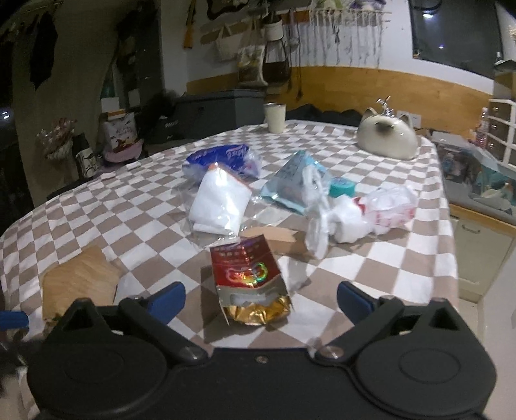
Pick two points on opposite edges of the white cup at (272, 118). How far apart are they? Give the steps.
True span ≈ 7.0 cm
Endpoints: (264, 118), (285, 118)
Apparent span = 285 − 264 = 21 px
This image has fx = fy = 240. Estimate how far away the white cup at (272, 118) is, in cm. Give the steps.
Depth = focal length × true span / apparent span = 240 × 7.0 / 21 = 80.0 cm
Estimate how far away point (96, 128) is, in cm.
190.1
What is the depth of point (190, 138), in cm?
182.8
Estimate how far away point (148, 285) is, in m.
0.206
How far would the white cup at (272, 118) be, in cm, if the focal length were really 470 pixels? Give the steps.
Depth = focal length × true span / apparent span = 470 × 7.0 / 21 = 156.7 cm
